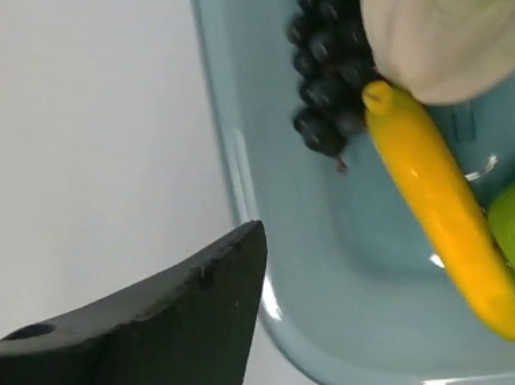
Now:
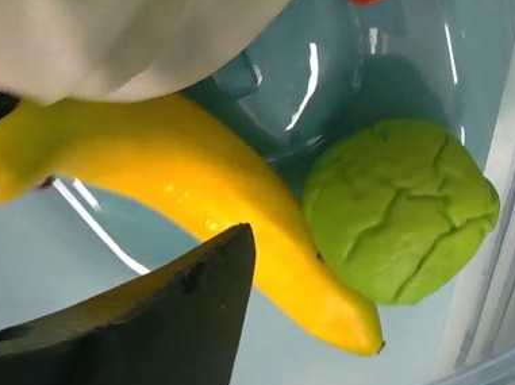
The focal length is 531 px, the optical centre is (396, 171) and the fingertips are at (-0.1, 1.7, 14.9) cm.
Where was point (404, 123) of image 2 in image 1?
out of view
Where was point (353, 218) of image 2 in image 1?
out of view
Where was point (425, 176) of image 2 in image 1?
out of view
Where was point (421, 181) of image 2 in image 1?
out of view
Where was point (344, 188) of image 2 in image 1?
out of view
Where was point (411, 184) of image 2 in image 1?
out of view
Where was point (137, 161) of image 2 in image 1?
[414, 142]
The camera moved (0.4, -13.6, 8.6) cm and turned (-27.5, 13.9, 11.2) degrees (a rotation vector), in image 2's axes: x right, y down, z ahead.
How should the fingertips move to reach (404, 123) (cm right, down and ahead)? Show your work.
Match in image 1: out of view, so can't triangulate
Depth ≈ 18.8 cm
Right of the camera = (x - centre x) · depth / focal length = (404 - 396) · 18.8 / 531 = 0.3 cm
Down from the camera = (y - centre y) · depth / focal length = (123 - 171) · 18.8 / 531 = -1.7 cm
Offset = (right, down, depth) - fingertips = (0.3, -1.7, 18.8) - (-0.1, 1.7, 14.9) = (0.4, -3.4, 3.9) cm
Is that point where the fingertips would close? no
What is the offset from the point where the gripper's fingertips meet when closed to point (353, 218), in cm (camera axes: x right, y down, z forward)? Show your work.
Match in image 1: out of view, so can't triangulate
Depth ≈ 17.4 cm
Right of the camera = (x - centre x) · depth / focal length = (353 - 396) · 17.4 / 531 = -1.4 cm
Down from the camera = (y - centre y) · depth / focal length = (218 - 171) · 17.4 / 531 = 1.5 cm
Offset = (right, down, depth) - fingertips = (-1.4, 1.5, 17.4) - (-0.1, 1.7, 14.9) = (-1.3, -0.2, 2.5) cm
Is that point where the fingertips would close? no
